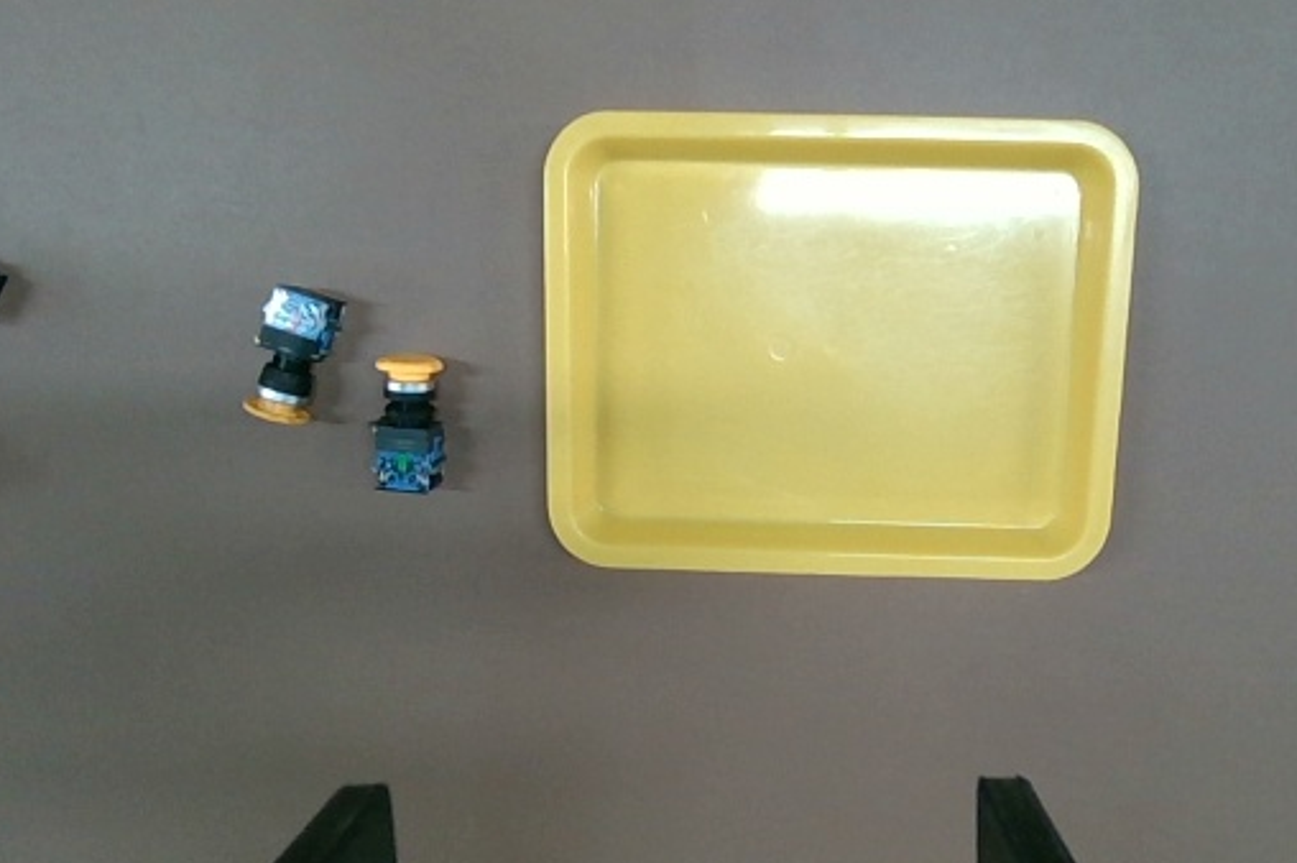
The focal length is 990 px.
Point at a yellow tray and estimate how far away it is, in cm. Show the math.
Pixel: (838, 330)
Edges: (548, 339), (1122, 352)
Apparent size = √((1122 − 548)² + (352 − 339)²) = 574 px
True size ≈ 33.4 cm
Depth = focal length × true size / apparent size = 990 × 33.4 / 574 = 57.6 cm
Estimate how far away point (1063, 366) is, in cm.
59.2
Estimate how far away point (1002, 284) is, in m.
0.585
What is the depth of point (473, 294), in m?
0.601
